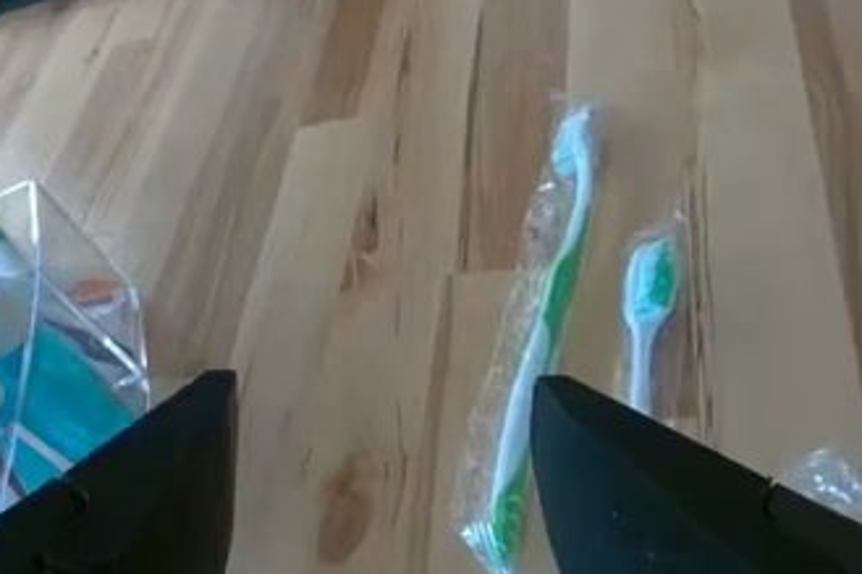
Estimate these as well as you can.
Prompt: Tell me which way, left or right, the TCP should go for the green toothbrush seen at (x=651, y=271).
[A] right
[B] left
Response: A

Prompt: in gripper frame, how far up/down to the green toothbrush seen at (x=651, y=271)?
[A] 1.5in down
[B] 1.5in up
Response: A

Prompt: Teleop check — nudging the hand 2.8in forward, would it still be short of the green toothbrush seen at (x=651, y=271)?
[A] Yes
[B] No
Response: A

